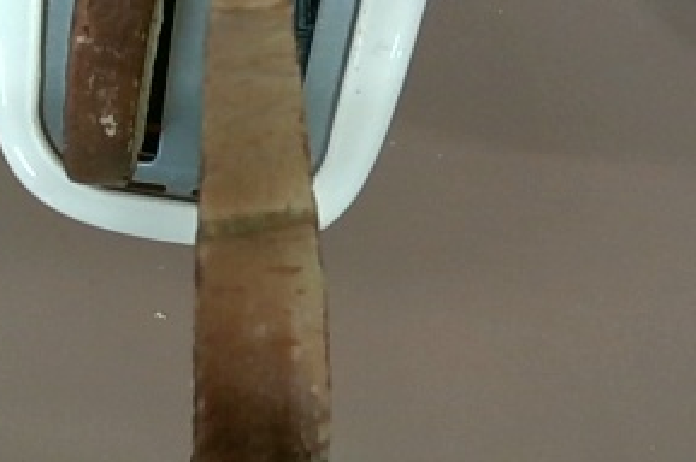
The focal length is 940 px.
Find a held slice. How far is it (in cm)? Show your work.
Position in the image: (256, 261)
Edge pixels: (198, 226), (316, 228)
Span in the image = √((316 − 198)² + (228 − 226)²) = 118 px
Actual span ≈ 1.6 cm
Depth = focal length × actual span ÷ span in the image = 940 × 1.6 ÷ 118 = 12.7 cm
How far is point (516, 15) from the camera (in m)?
0.440
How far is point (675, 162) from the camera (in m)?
0.482
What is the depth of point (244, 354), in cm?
11.8
